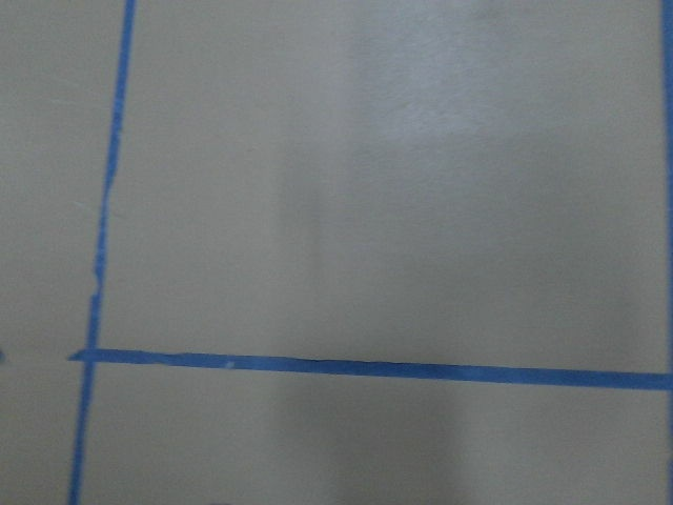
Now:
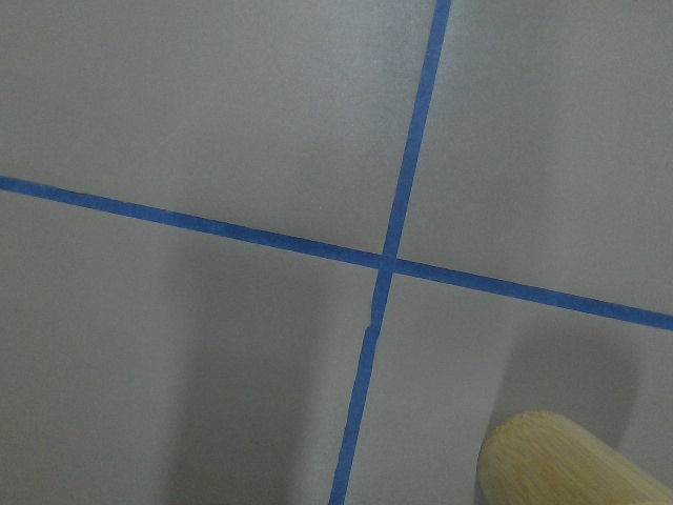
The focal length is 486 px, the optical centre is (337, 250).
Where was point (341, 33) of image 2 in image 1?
[392, 155]
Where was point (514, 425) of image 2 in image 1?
out of view
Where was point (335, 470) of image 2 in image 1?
out of view
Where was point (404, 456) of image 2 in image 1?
out of view
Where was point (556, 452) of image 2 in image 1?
out of view
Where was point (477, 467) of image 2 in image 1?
out of view
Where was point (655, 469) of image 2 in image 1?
out of view
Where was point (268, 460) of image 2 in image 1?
out of view
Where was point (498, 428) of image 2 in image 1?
out of view
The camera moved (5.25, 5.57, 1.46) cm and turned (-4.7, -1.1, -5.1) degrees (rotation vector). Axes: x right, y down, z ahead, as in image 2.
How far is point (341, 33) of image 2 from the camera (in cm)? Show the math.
Match in image 1: (392, 155)
Lens distortion: small
With the camera's turn undone = (392, 155) rotated by (4.7, 1.1, 5.1) degrees = (413, 118)
Disparity in y = 118 - 33 = 85 px
Pixels from centre = 118 - 250 = -132 px
Depth = (focal length * move down - pixels from centre * move ahead) / disparity = (486 * 5.57 - (-132) * 1.46) / 85 = (2707.02 - (-192.72)) / 85 = 2899.74 / 85 = 34.1 cm
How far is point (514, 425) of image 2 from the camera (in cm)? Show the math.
Match in image 1: out of view, so can't triangulate
Depth by eye ≈ 31.1 cm
